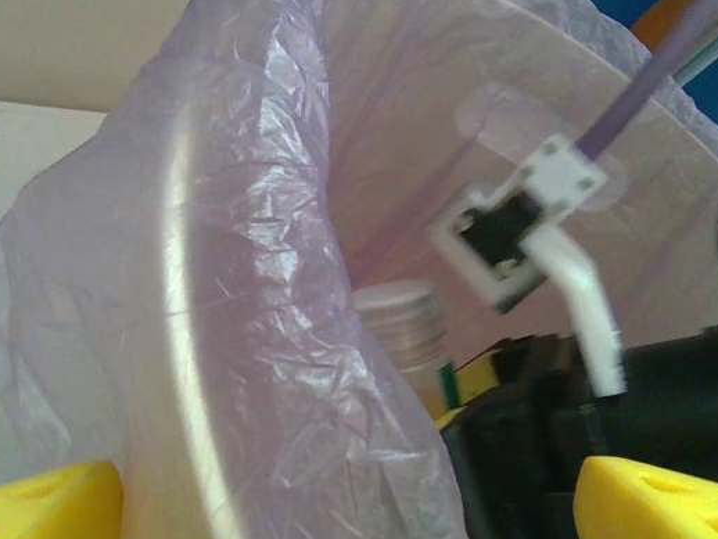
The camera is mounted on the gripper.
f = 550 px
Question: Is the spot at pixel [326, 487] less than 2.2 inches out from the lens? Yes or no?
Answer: no

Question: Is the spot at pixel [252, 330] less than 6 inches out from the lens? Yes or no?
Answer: yes

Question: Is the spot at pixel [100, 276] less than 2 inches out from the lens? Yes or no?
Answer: no

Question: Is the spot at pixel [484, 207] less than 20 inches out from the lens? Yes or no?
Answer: yes

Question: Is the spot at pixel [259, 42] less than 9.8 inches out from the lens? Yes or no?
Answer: yes

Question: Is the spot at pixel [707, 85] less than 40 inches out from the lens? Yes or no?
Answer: yes

